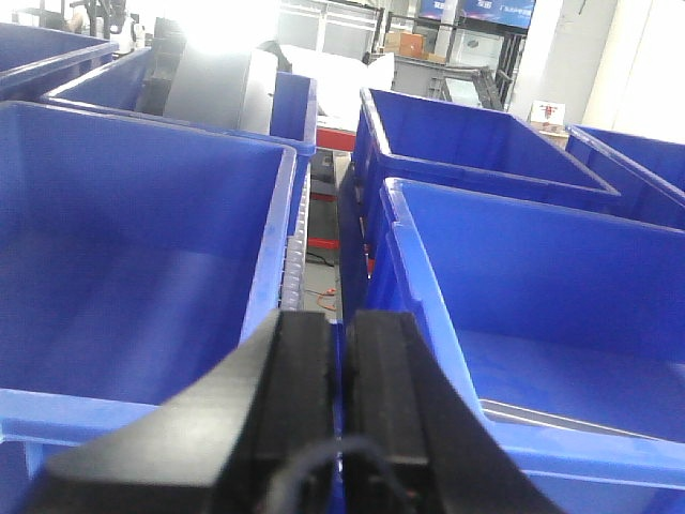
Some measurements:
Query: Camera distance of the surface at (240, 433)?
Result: 7.0 cm from the camera.
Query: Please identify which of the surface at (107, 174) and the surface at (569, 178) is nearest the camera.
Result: The surface at (107, 174) is closer.
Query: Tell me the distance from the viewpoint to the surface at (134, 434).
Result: 6.8 cm or so.
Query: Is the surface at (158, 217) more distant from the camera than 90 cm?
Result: No.
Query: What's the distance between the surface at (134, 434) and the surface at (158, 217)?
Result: It comes to 64.0 cm.
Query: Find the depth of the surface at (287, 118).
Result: Roughly 105.5 cm.
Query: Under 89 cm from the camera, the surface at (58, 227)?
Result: Yes.
